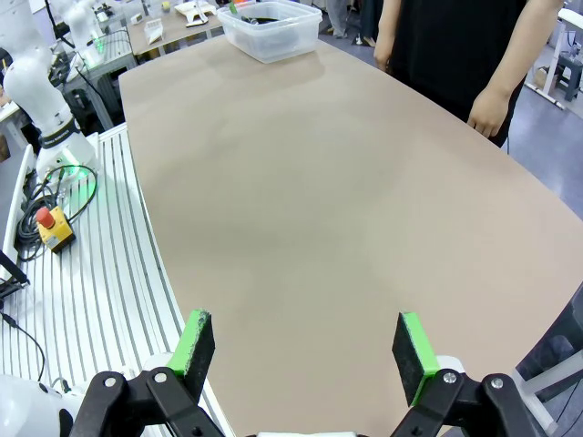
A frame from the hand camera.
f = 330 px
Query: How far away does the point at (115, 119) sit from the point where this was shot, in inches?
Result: 82 in.
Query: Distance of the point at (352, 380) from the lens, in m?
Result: 0.31 m.
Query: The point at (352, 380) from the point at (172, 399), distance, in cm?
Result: 27 cm.
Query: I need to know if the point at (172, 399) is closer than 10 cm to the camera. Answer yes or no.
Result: Yes.
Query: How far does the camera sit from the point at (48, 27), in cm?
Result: 152 cm.
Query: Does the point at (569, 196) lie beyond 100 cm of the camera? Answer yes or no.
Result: Yes.
